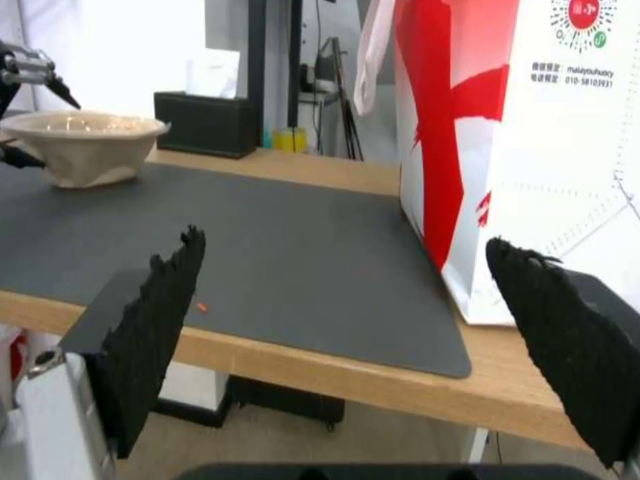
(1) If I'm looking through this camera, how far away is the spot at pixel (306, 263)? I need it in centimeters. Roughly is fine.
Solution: That's 38 cm.
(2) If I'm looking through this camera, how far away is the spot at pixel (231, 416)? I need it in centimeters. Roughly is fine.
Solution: That's 132 cm.
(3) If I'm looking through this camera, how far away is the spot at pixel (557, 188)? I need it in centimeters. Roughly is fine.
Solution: That's 27 cm.
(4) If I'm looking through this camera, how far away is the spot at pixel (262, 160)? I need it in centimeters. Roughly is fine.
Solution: That's 76 cm.
